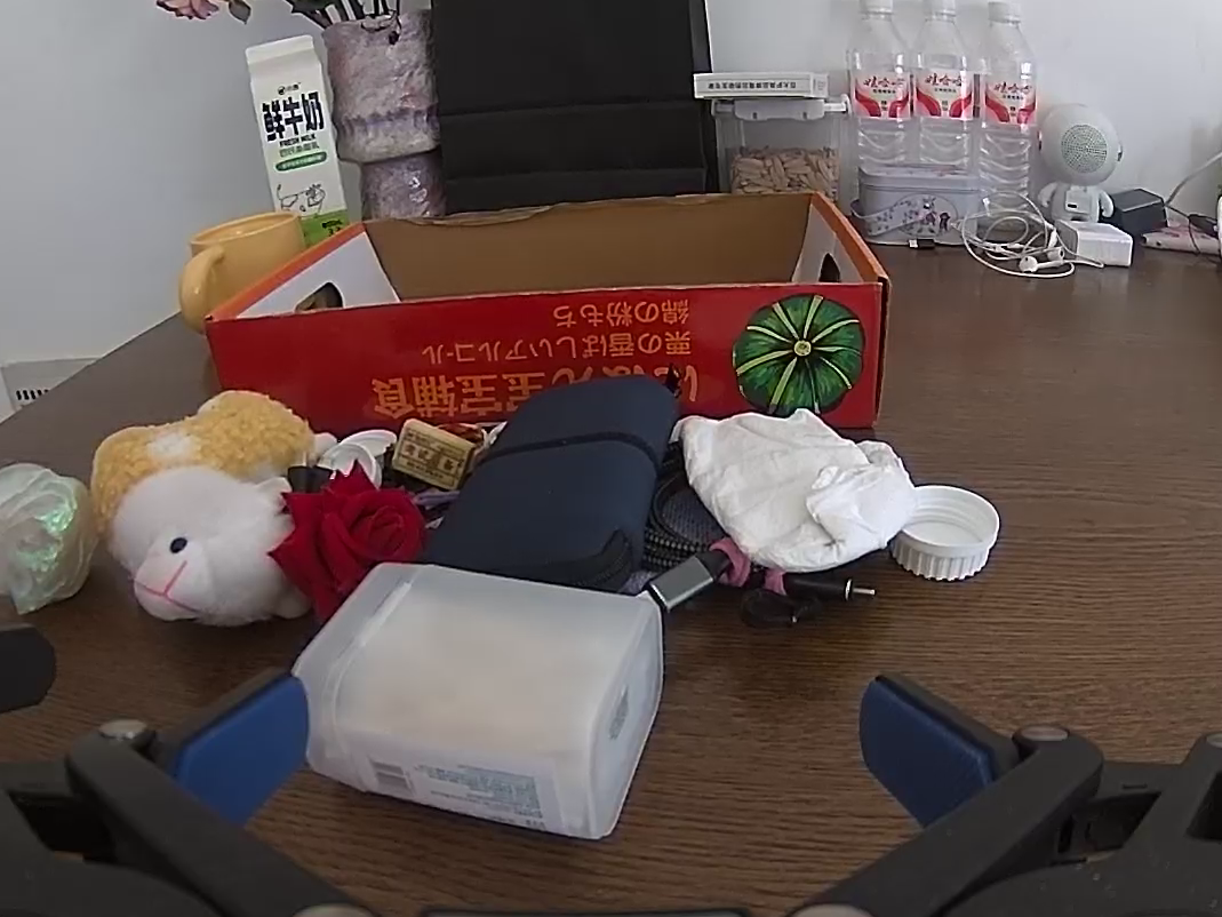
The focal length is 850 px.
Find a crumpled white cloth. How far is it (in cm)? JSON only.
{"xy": [798, 500], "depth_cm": 27.2}
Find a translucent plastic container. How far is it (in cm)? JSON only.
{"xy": [489, 700], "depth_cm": 19.5}
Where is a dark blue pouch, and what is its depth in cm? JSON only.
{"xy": [558, 483], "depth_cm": 28.1}
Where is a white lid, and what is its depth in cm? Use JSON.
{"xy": [947, 534], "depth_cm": 27.9}
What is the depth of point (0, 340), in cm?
122.1
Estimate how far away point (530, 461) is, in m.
0.30
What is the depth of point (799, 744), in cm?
22.2
